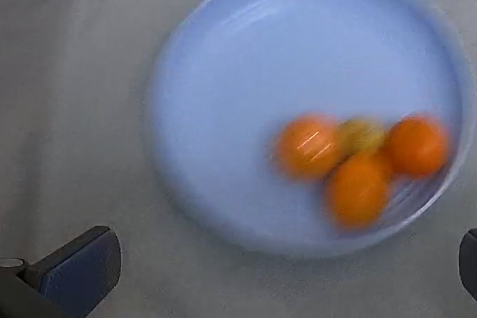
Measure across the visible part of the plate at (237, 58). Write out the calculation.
True size ~ 19.8 cm
Edge pixels: (148, 109), (473, 109)
Size in the image = 473 - 148 = 325 px
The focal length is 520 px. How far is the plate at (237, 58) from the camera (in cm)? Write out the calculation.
Depth = focal length * true size / size in the image = 520 * 19.8 / 325 = 31.7 cm
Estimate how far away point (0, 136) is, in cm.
28.8
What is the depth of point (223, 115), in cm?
32.7
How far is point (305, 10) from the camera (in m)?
0.357
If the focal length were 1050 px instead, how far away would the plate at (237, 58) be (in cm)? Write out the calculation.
Depth = focal length * true size / size in the image = 1050 * 19.8 / 325 = 64.0 cm
